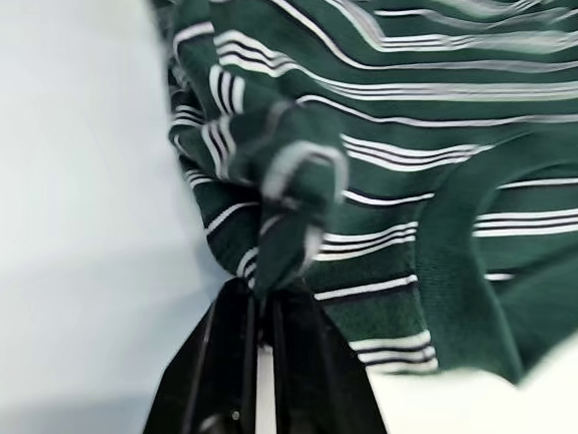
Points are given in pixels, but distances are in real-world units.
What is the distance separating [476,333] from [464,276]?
20 millimetres

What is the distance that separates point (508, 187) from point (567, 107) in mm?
75

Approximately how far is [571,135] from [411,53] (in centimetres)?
9.0

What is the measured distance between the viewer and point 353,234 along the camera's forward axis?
11.5 centimetres

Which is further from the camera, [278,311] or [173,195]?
[173,195]

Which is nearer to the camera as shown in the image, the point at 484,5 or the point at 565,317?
the point at 565,317

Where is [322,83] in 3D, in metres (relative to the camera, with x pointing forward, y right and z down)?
(0.147, 0.015, -0.061)

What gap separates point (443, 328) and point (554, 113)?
5.51 inches

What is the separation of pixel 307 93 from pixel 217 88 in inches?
1.74

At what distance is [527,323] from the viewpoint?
0.117 metres

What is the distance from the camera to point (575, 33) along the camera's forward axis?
7.75 inches

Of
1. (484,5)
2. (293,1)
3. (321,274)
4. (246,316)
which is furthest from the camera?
(484,5)

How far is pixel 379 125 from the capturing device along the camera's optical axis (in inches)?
5.70

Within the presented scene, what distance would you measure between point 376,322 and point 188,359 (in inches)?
2.53

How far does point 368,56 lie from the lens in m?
0.166

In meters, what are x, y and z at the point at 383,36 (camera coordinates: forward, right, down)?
(0.180, 0.052, -0.099)

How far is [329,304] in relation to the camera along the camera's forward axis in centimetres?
10.1

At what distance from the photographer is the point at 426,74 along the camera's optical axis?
0.167m

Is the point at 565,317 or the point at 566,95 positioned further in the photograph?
the point at 566,95

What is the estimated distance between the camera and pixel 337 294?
0.336 feet

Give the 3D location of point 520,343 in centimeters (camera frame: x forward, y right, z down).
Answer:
(11.2, 8.5, 4.7)

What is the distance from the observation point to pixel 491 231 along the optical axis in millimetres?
130

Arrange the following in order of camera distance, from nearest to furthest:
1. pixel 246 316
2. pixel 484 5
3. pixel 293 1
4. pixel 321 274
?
pixel 246 316 → pixel 321 274 → pixel 293 1 → pixel 484 5
